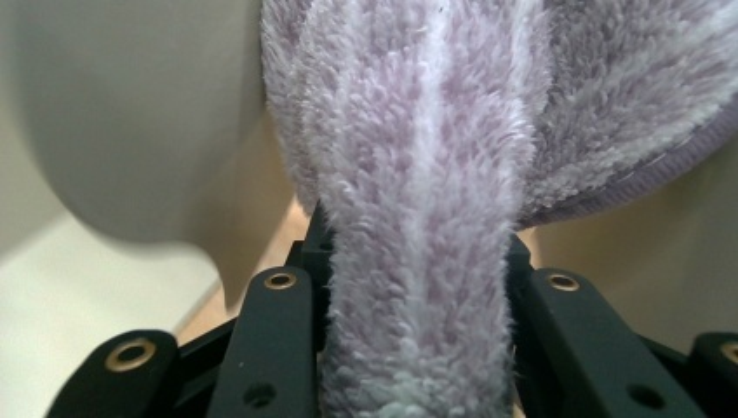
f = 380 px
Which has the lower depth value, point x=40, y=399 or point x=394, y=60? point x=394, y=60
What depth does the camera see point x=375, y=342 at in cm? 6.7 centimetres
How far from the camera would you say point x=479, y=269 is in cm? 6.8 centimetres
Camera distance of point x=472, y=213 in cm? 6.9 centimetres
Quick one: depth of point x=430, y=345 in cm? 6.4 centimetres
